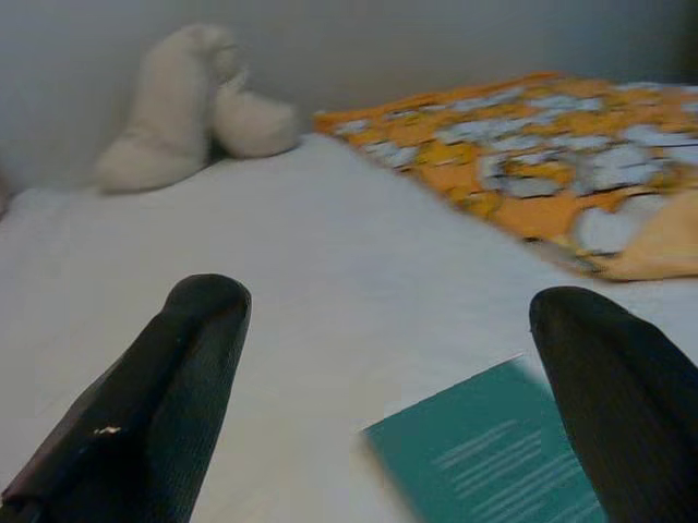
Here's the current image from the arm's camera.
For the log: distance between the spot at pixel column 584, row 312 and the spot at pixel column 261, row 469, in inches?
About 11.6 in apart.

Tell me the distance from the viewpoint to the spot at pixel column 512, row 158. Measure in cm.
74.9 cm or so.

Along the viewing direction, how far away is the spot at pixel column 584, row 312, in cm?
I'd estimate 8.7 cm.

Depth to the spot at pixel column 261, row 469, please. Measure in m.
The camera is 0.320 m from the spot at pixel column 261, row 469.

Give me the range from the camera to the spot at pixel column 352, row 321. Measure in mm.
Depth: 459 mm.

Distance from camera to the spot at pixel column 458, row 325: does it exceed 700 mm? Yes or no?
no

